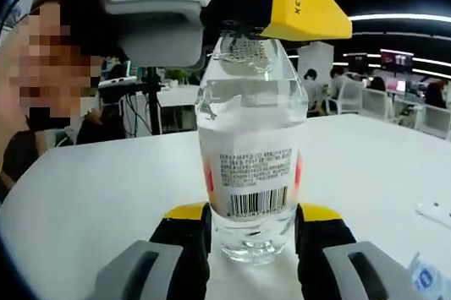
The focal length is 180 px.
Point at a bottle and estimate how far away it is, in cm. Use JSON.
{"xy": [251, 102], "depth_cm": 7.3}
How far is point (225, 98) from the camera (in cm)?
7.3
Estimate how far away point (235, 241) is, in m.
0.09
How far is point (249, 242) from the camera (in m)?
0.09
